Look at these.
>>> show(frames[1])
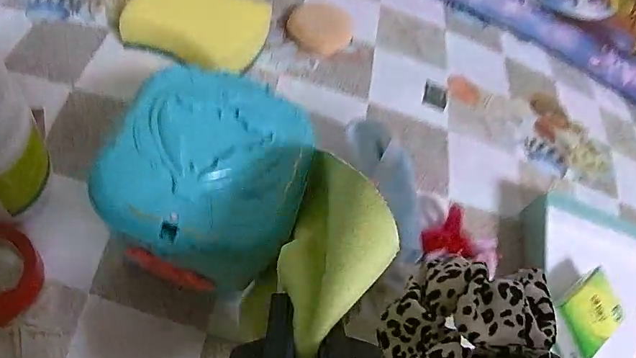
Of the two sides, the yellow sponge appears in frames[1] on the left.
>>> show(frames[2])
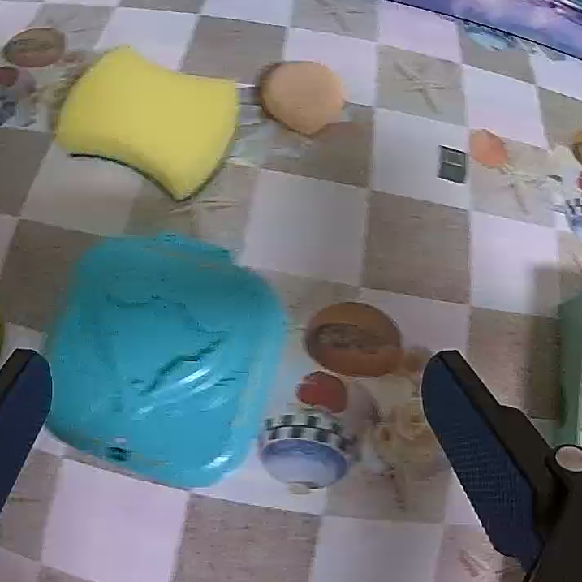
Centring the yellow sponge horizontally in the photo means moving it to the right.
